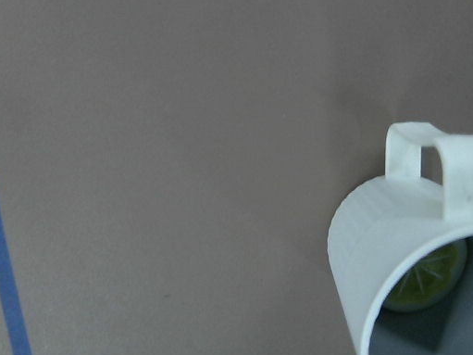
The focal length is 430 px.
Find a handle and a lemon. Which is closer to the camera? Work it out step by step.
Handle: pixel (466, 154), depth: about 15.4 cm
Lemon: pixel (430, 279), depth: about 21.6 cm
Compare the depths: 15.4 < 21.6
Closer: handle
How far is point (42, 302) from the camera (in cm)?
23.1
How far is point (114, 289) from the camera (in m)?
0.23
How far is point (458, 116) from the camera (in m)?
0.23
